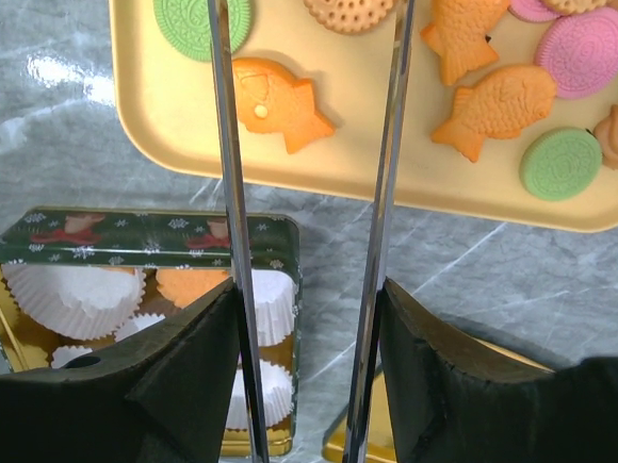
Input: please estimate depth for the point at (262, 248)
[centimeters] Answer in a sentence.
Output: That's 22.8 cm.
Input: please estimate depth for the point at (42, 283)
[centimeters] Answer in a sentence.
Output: That's 26.5 cm.
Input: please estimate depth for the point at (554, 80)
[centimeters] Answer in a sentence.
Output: That's 20.2 cm.
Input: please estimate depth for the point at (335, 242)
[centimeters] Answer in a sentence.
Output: That's 27.2 cm.
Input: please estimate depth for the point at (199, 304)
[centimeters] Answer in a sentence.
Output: That's 11.7 cm.
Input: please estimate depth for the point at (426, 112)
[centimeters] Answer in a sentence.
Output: That's 22.6 cm.
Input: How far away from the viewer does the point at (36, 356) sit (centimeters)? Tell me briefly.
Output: 27.7 cm or so.
